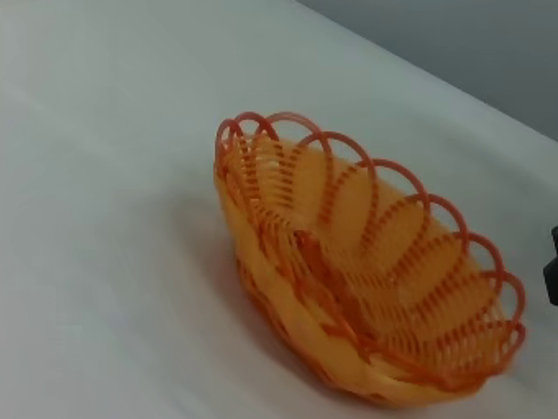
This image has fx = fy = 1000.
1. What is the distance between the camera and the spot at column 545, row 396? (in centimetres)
47.3 centimetres.
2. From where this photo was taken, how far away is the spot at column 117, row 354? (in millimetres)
368 millimetres.
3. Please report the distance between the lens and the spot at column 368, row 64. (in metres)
0.773 metres.
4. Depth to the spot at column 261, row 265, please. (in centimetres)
40.5 centimetres.
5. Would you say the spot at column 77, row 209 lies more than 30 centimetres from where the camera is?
Yes.
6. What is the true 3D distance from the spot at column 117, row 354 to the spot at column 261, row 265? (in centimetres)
7.1 centimetres.
